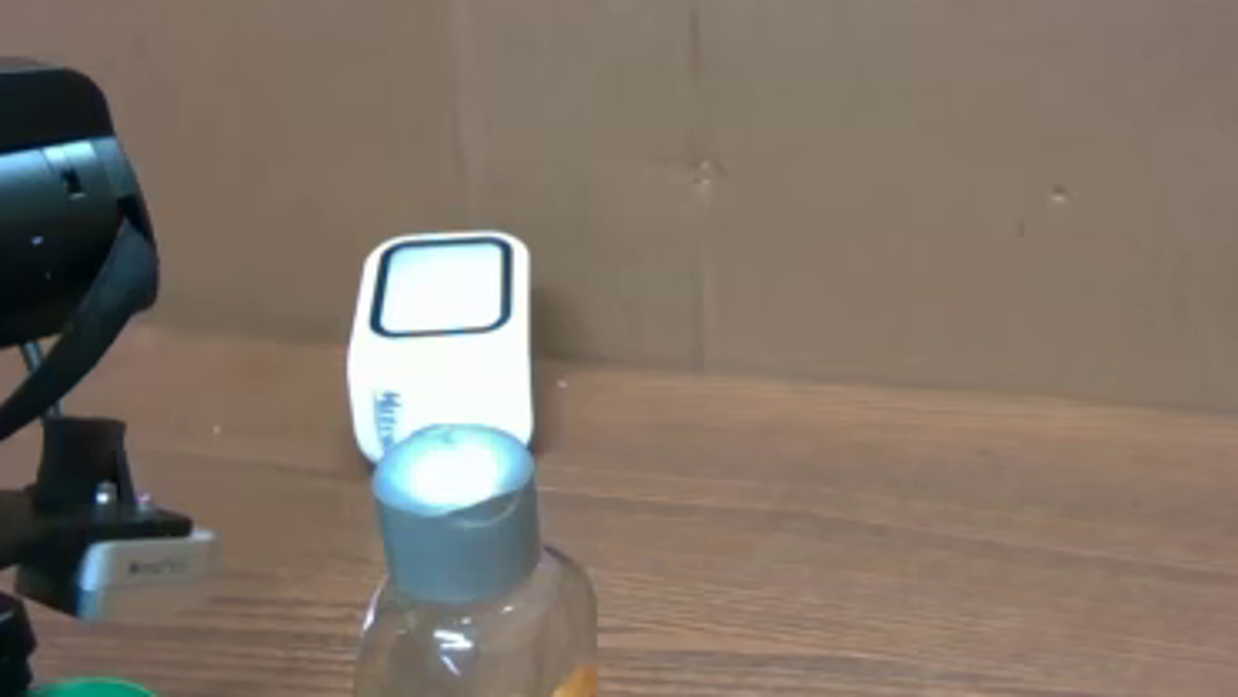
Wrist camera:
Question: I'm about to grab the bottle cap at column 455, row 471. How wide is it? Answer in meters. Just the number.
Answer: 0.030

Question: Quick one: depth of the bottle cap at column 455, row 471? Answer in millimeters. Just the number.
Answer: 206

